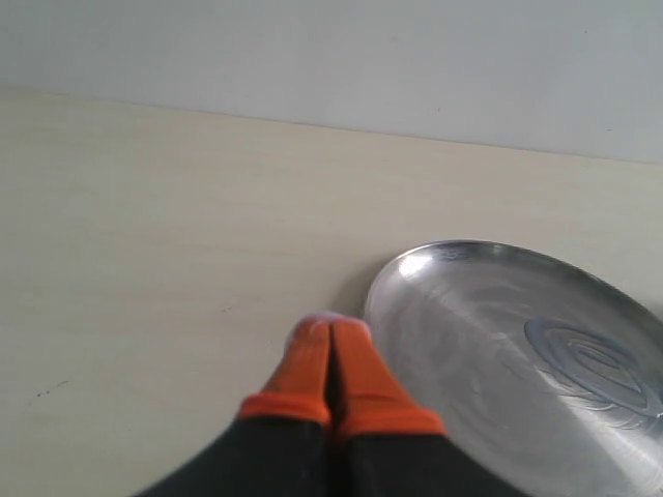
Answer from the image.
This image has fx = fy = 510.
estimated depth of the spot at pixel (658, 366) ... 0.385 meters.
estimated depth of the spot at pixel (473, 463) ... 0.069 meters.
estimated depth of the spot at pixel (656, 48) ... 0.634 meters.
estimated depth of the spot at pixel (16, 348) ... 0.314 meters.
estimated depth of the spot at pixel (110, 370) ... 0.312 meters.
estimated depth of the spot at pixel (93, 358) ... 0.316 meters.
